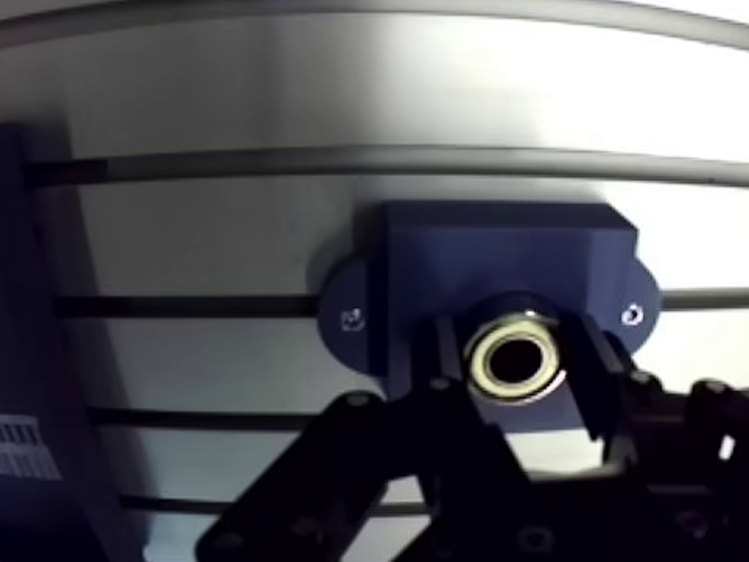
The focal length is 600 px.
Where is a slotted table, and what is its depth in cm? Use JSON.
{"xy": [374, 94], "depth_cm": 17.1}
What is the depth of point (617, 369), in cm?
14.1
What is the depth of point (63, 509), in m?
0.23
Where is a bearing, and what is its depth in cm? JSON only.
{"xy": [519, 363], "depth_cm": 17.9}
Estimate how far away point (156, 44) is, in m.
0.16
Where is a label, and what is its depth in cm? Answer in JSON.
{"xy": [7, 444], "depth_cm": 21.1}
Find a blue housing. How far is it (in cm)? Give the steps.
Location: (492, 263)
Endpoints: (319, 313), (634, 254)
Size in the image = √((634 − 319)² + (313 − 254)²) = 320 px
Actual size ≈ 10.1 cm
Distance from the camera = focal length × actual size / size in the image = 600 × 10.1 / 320 = 18.9 cm
